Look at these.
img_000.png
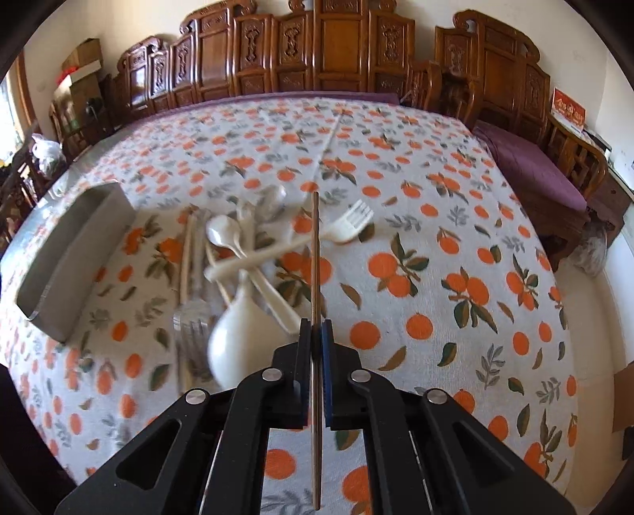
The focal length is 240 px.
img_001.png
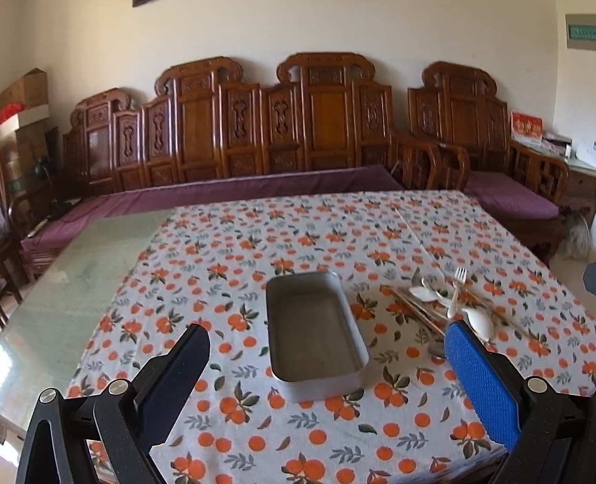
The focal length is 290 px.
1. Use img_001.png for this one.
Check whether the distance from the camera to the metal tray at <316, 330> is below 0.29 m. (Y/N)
N
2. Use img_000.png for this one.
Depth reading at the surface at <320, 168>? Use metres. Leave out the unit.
0.287
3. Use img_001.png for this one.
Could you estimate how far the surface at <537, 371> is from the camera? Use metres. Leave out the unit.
0.301
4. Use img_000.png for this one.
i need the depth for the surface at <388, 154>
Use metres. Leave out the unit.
0.312
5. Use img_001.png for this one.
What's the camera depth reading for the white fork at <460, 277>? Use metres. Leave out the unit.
0.519
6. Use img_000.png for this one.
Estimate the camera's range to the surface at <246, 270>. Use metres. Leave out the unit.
0.182
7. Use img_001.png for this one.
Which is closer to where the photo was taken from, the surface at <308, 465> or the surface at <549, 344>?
surface at <308, 465>
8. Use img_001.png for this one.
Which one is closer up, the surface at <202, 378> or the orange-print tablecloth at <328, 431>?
orange-print tablecloth at <328, 431>
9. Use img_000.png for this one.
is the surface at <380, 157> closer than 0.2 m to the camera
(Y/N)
N
